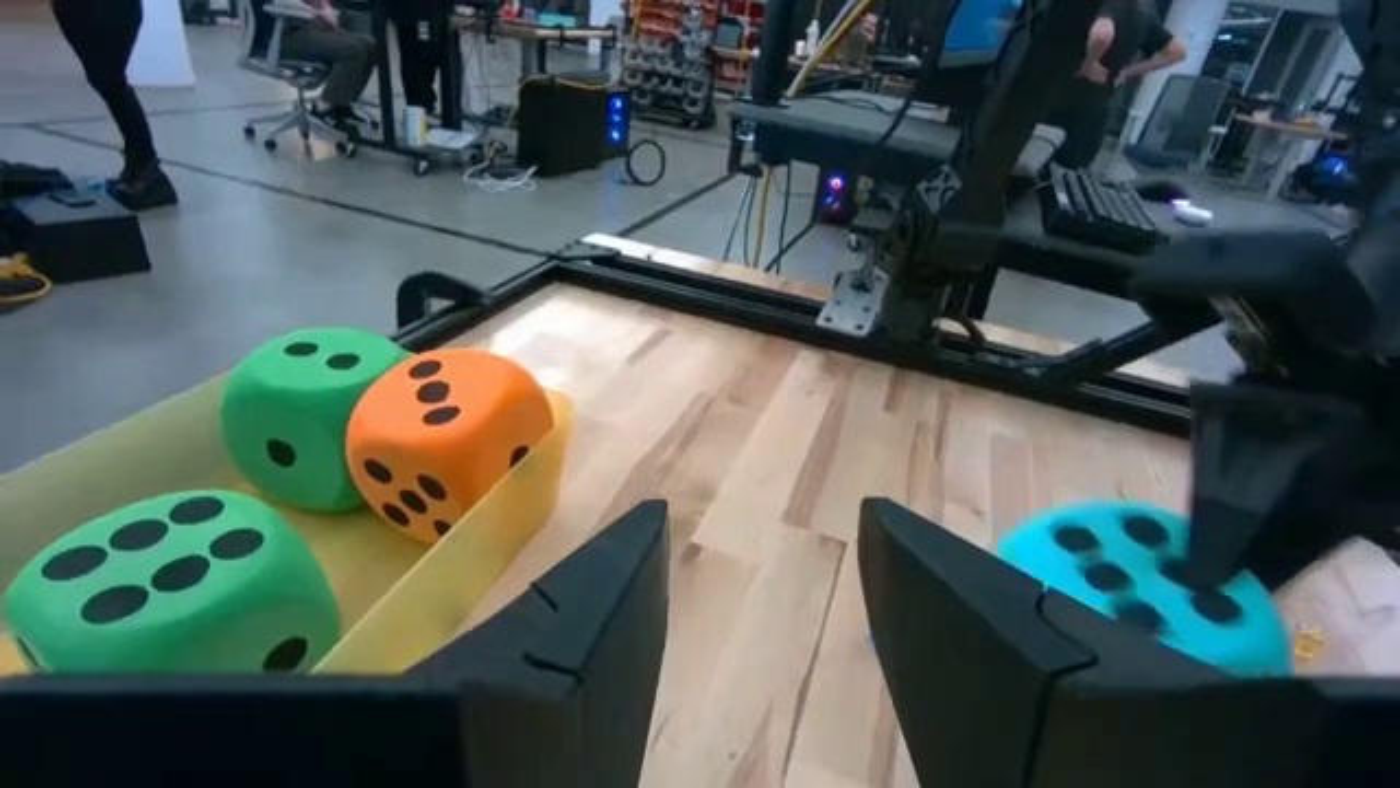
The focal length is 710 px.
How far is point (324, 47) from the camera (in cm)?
426.1
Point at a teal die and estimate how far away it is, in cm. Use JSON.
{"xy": [1101, 550], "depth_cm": 26.0}
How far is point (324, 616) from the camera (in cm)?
27.7
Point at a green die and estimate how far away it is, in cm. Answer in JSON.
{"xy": [178, 587], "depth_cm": 23.8}
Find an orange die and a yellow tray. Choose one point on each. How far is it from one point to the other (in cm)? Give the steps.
Orange die: at (453, 416), depth ≈ 34.2 cm
Yellow tray: at (410, 589), depth ≈ 27.6 cm
Offset across the image ≈ 6.6 cm
Depth offset = 34.2 - 27.6 = 6.6 cm
Total distance = √(offset across the image² + depth offset²) = √(6.6² + 6.6²) = 9.3 cm
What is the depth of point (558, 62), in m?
5.215
